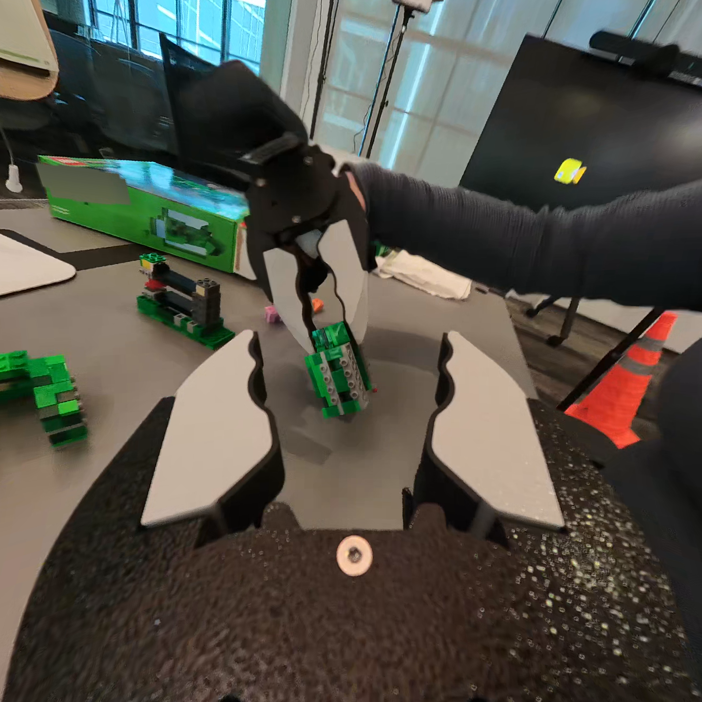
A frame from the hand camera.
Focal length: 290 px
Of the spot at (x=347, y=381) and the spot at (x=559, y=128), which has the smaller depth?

the spot at (x=347, y=381)

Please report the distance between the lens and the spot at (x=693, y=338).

~10.5 ft

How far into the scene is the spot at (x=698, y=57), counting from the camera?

~6.0 ft

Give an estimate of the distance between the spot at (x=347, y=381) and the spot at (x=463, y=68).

~14.8 ft

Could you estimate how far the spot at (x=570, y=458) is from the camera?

~0.2 ft

